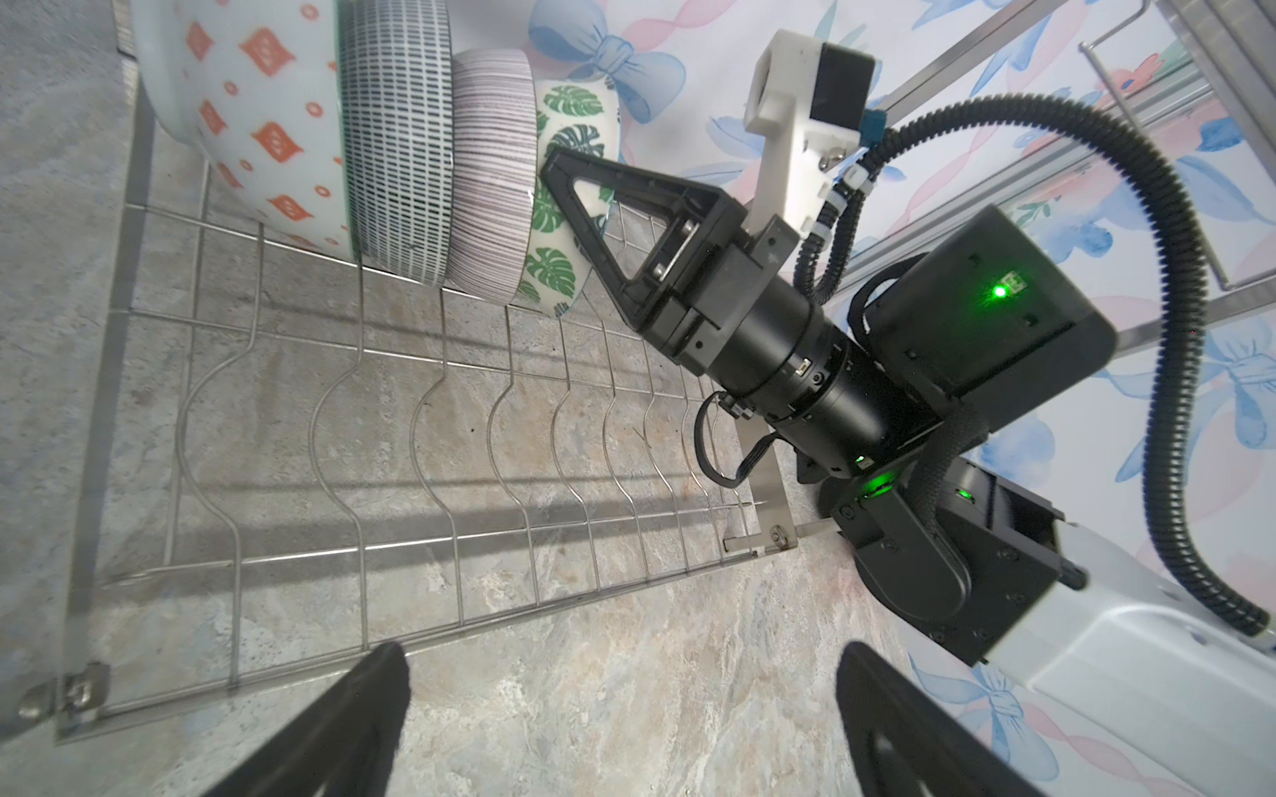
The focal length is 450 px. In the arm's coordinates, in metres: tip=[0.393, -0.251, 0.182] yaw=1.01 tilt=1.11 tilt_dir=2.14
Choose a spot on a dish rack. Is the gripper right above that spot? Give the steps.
Dish rack: pixel (104, 414)
Spot straight below the gripper: (389, 664)
Gap right in the picture: about -0.123 m
Gap up in the picture: about 0.082 m
Picture right, in the arm's axes = (cos(yaw), sin(yaw)) = (cos(1.01), sin(1.01)) = (0.532, 0.847)
Picture up, in the arm's axes = (-sin(yaw), cos(yaw)) = (-0.847, 0.532)
Move = gap right * picture right + gap up * picture up = -0.123 * (0.532, 0.847) + 0.082 * (-0.847, 0.532) = (-0.135, -0.061) m
Goal = tip + move = (0.393, -0.251) + (-0.135, -0.061) = (0.258, -0.312) m
Distance to move = sqrt((-0.135)^2 + (-0.061)^2) = 0.148 m
Lined up (within 0.02 m)? 0.148 >= 0.02, so no
